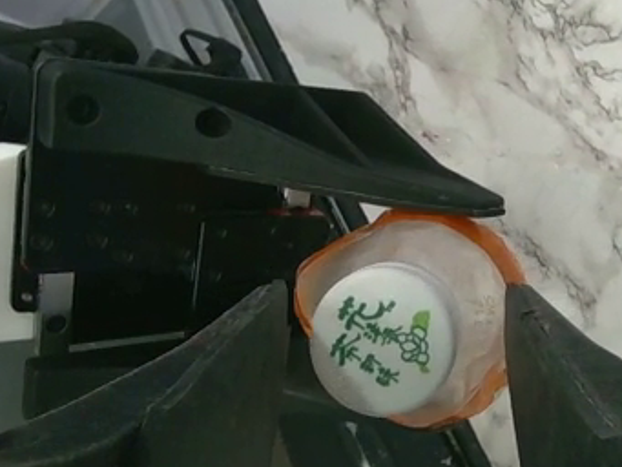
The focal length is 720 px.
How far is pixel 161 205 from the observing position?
8.95 inches

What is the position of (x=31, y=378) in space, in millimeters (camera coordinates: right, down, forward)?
(-76, 40, 213)

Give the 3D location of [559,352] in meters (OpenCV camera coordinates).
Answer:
(0.034, 0.017, 0.096)

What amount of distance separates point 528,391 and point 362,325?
0.042 m

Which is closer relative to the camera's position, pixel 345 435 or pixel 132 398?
pixel 132 398

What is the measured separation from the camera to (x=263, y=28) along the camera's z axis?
25.67 inches

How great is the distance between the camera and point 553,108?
0.473 m

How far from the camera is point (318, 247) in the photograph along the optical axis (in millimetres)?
260

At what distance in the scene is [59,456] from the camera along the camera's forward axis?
6.8 centimetres

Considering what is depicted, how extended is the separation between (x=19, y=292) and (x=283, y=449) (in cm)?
38.5

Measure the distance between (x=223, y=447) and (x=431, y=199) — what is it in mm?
104

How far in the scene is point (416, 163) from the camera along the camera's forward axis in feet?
0.687

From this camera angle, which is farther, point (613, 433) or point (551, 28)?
point (551, 28)

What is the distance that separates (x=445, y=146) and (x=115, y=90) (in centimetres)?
36.1

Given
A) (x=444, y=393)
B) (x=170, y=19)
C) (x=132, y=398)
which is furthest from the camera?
(x=170, y=19)

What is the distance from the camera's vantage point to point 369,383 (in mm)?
141

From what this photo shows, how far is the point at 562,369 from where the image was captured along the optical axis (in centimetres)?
9.1

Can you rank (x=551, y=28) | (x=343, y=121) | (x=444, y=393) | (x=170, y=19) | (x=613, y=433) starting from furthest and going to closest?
(x=170, y=19)
(x=551, y=28)
(x=343, y=121)
(x=444, y=393)
(x=613, y=433)

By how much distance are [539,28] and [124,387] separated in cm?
46.1

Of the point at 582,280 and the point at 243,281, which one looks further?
the point at 582,280

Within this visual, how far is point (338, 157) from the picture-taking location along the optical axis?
0.669ft

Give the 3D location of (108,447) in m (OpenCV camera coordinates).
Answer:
(-0.019, 0.020, 0.072)

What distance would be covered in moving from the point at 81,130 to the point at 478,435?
372mm
